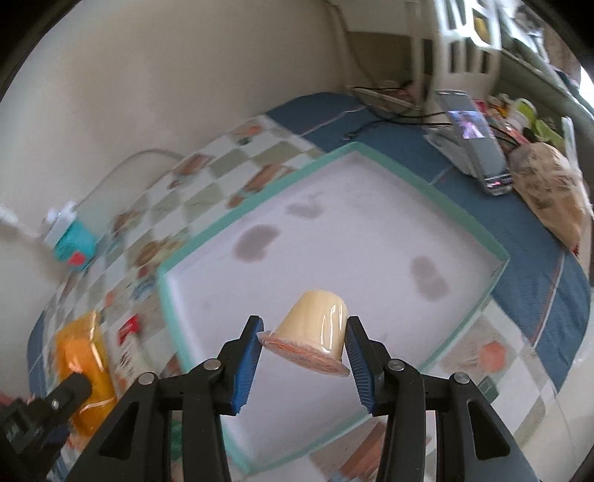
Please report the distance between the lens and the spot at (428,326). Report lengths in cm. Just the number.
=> 16.8
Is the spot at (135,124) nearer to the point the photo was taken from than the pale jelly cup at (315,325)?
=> no
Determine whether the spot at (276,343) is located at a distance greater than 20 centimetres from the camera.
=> no
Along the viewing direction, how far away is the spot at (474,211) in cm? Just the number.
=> 21.1
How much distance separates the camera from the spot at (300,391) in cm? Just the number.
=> 16.6
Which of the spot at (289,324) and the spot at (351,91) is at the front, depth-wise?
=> spot at (289,324)
